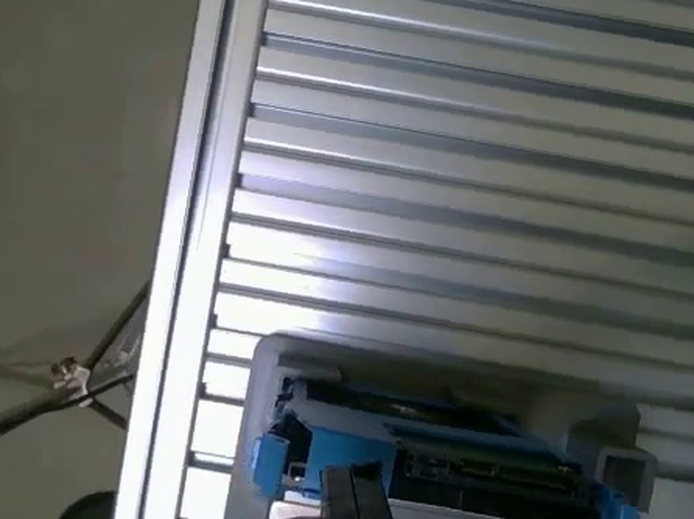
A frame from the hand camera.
Which of the disk @ (x=456, y=459) and point (x=249, y=199) is at the greater distance from the camera?
Answer:
From the camera's viewpoint, the farther of the disk @ (x=456, y=459) and point (x=249, y=199) is point (x=249, y=199).
How far from the camera would you say point (x=644, y=106) is?
Answer:
The picture puts point (x=644, y=106) at a depth of 37.3 centimetres.
How far is point (x=154, y=323) from me, looking through this camera?
Answer:
The range from the camera to point (x=154, y=323) is 34.7 centimetres.
What's the depth to point (x=27, y=83)?
Answer:
The estimated depth of point (x=27, y=83) from the camera is 119.0 centimetres.
how far behind point (x=288, y=109), depth-wise, is point (x=59, y=215)?
Answer:
Compared with point (x=288, y=109), point (x=59, y=215) is farther from the lens by 80.5 centimetres.
What's the as-the-crow-flies distance from the disk @ (x=456, y=459) to point (x=249, y=199)?
Answer:
The estimated distance from point (x=249, y=199) to the disk @ (x=456, y=459) is 20.9 centimetres.
